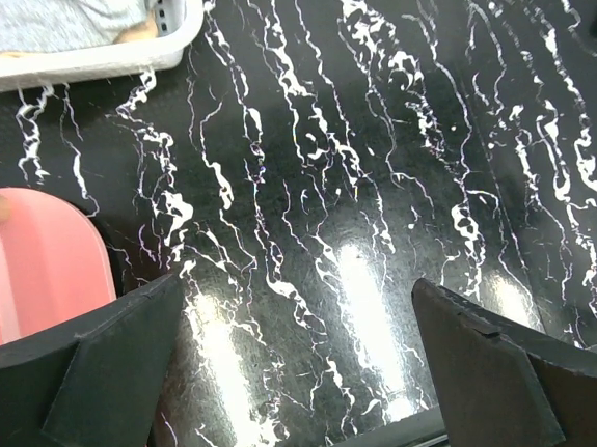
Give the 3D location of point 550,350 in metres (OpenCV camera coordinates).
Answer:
(0.052, 0.026, 0.081)

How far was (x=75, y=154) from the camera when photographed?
0.433m

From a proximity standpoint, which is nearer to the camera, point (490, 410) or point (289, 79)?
point (490, 410)

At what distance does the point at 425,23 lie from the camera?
1.567 feet

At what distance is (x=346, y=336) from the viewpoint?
0.435 m

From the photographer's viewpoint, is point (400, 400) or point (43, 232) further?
point (400, 400)

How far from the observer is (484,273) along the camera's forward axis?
45.3 cm

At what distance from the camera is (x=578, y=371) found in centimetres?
6.5

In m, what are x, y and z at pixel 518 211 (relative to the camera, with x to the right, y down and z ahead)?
(0.255, -0.014, 0.463)

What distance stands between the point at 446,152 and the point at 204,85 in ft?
0.934

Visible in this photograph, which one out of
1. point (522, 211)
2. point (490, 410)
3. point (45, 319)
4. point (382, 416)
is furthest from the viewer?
point (522, 211)

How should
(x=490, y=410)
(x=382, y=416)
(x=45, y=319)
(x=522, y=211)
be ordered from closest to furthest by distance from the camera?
1. (x=490, y=410)
2. (x=45, y=319)
3. (x=382, y=416)
4. (x=522, y=211)

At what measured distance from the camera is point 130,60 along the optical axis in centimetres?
37.6

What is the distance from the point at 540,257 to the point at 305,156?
294 mm

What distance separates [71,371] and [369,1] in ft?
1.667

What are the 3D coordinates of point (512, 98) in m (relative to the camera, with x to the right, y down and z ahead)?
(0.254, -0.149, 0.476)

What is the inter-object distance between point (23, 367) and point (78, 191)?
41.5cm

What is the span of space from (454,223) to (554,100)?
199 mm

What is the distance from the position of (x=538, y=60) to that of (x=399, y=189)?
0.238 m

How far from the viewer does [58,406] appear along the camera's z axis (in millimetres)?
74

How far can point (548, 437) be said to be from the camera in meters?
0.068

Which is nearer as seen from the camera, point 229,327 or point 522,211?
point 229,327

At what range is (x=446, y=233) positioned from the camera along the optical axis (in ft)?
1.490
